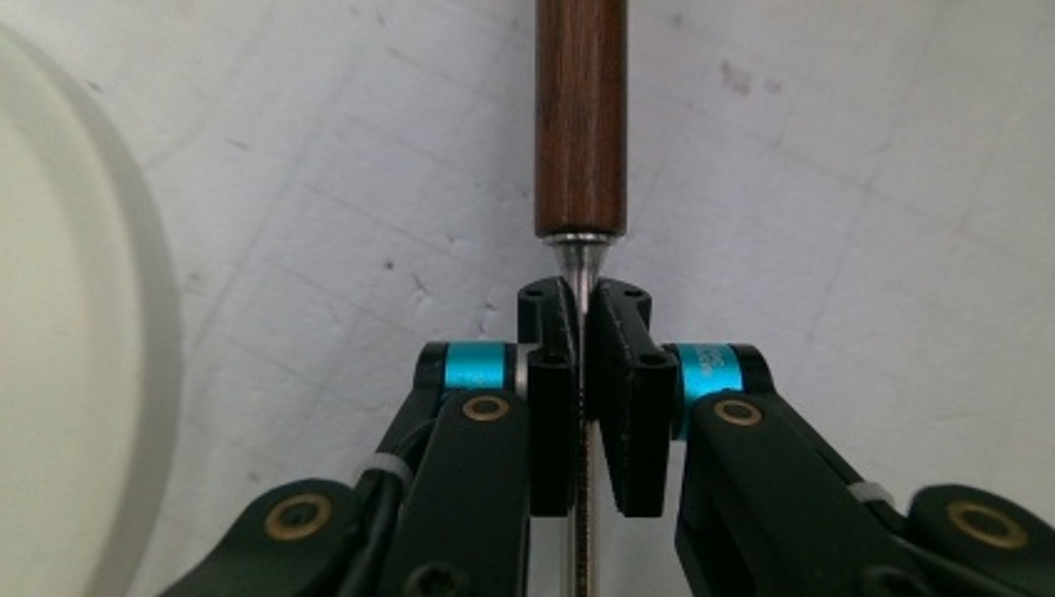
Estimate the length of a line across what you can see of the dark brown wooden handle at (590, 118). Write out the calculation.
True span ≈ 1.5 cm
Edge pixels: (536, 118), (625, 118)
Apparent span = 625 − 536 = 89 px
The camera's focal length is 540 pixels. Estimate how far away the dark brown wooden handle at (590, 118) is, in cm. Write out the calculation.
Depth = focal length × true span / apparent span = 540 × 1.5 / 89 = 9.1 cm
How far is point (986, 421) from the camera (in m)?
0.122
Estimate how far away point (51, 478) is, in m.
0.107
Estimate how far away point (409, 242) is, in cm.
12.5
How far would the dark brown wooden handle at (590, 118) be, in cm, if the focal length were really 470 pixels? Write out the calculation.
Depth = focal length × true span / apparent span = 470 × 1.5 / 89 = 7.9 cm
